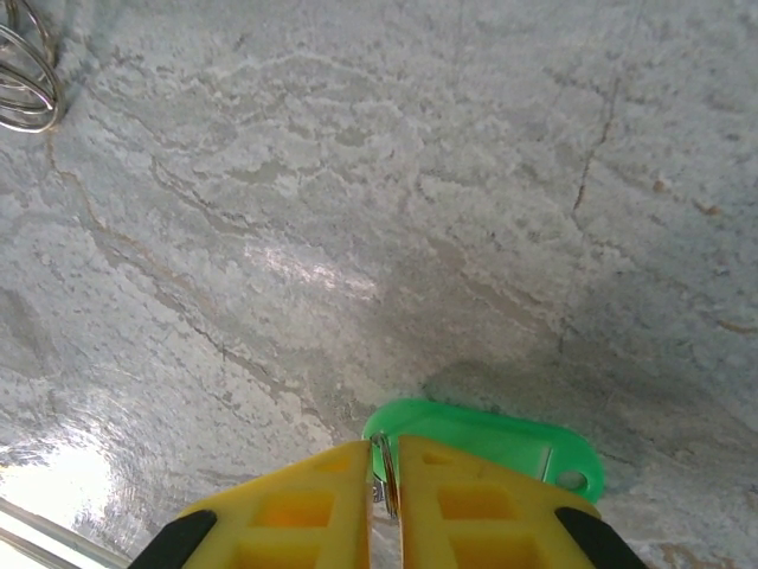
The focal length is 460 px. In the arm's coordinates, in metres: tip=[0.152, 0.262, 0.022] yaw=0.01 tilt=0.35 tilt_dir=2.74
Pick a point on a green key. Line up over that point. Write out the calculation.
Green key: pixel (490, 441)
Spot straight below the gripper: (387, 456)
Error right in the picture ≈ 0.020 m
Error up in the picture ≈ 0.006 m
Picture right, in the arm's axes = (cos(yaw), sin(yaw)) = (cos(0.01), sin(0.01)) = (1.000, 0.010)
Picture up, in the arm's axes = (-sin(yaw), cos(yaw)) = (-0.010, 1.000)
Move = error right * picture right + error up * picture up = 0.020 * (1.000, 0.010) + 0.006 * (-0.010, 1.000) = (0.020, 0.006) m
Goal = tip + move = (0.152, 0.262) + (0.020, 0.006) = (0.172, 0.268) m
Length of the move = sqrt(0.020^2 + 0.006^2) = 0.021 m
Lined up before moving (within 0.02 m)? 0.021 >= 0.02, so no
